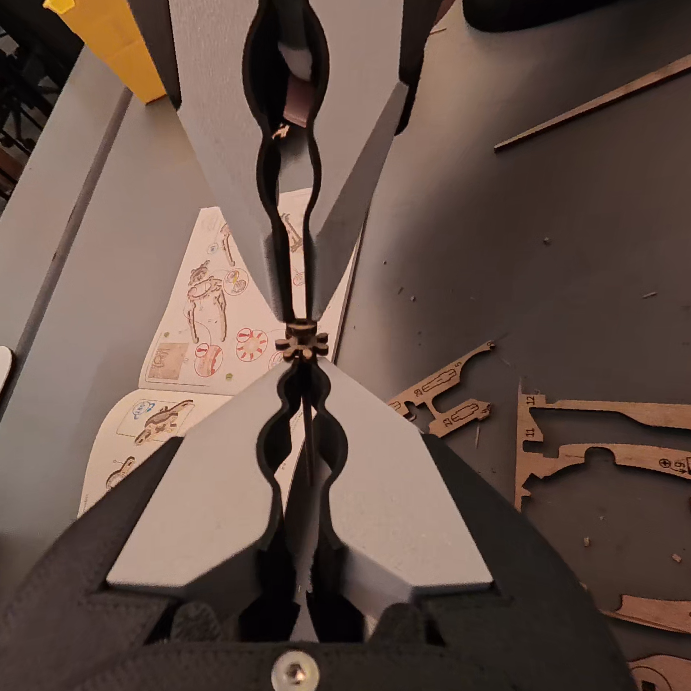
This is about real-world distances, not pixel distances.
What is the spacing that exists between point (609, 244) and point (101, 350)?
1.063 feet

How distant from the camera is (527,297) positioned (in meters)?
0.201

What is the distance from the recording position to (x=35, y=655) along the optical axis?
0.154 ft

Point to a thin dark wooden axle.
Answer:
[309,435]

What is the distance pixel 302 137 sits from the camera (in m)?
0.322

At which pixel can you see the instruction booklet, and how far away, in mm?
(213, 310), 272 mm

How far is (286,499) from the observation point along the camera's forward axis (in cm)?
17.6

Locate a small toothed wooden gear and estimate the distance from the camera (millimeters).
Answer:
(301, 343), 131 millimeters

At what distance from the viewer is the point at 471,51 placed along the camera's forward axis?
0.964 feet

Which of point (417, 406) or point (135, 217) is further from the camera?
point (135, 217)

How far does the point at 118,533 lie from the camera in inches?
2.57

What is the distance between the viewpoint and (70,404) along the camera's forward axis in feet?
0.926

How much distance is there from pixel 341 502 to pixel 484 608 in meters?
0.029

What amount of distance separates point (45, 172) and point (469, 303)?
0.539m

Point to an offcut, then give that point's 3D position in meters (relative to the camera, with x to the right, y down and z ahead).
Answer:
(436, 383), at (0.042, 0.019, 0.193)

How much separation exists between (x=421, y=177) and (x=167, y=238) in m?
0.203

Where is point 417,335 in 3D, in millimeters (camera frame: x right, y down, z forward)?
(36, -4, 211)

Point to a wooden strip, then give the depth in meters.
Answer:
[618, 94], 0.231 meters

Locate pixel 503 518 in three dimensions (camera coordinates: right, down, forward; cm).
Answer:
(2.9, 3.3, 7.4)

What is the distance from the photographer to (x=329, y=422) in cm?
9.9

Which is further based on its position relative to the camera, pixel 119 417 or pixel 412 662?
pixel 119 417

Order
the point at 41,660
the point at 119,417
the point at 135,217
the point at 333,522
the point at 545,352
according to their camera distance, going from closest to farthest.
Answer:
the point at 41,660
the point at 333,522
the point at 545,352
the point at 119,417
the point at 135,217
